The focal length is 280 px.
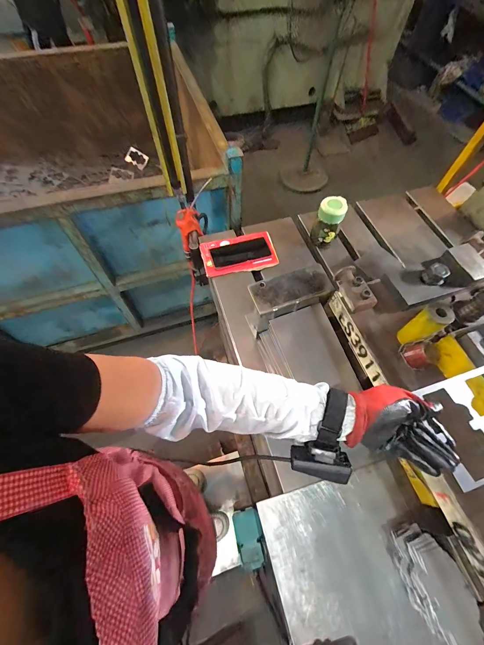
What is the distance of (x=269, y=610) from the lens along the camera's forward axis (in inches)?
42.53

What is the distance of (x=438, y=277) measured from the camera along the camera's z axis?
53.2 cm

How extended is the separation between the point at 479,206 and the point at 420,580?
95.0cm

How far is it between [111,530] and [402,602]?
497 mm

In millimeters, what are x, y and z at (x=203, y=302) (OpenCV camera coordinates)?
(-230, -122, 1659)

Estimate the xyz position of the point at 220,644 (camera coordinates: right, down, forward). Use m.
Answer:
(-0.079, 1.197, 1.029)

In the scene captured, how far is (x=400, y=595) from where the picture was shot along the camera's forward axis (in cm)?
43.8

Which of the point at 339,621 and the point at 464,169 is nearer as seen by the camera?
the point at 339,621

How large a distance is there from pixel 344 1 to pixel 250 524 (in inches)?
109.54

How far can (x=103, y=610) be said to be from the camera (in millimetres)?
185

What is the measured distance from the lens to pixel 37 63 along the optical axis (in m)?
1.193

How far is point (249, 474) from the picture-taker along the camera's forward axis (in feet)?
3.921

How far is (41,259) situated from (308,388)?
1.118 meters

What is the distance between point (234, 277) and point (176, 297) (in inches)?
28.96

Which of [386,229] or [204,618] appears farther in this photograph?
[204,618]

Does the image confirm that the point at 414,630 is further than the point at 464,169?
No

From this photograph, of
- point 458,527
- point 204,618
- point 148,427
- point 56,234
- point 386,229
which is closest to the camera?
point 148,427

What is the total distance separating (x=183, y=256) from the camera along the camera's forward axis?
4.040 feet

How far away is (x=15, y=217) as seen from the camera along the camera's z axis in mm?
826

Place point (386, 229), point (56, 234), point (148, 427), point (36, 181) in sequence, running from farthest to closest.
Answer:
point (36, 181)
point (56, 234)
point (386, 229)
point (148, 427)

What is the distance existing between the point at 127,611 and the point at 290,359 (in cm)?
46.4

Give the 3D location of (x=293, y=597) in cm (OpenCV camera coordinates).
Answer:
(8.2, 43.7, 44.1)

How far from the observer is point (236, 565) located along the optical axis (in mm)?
1094
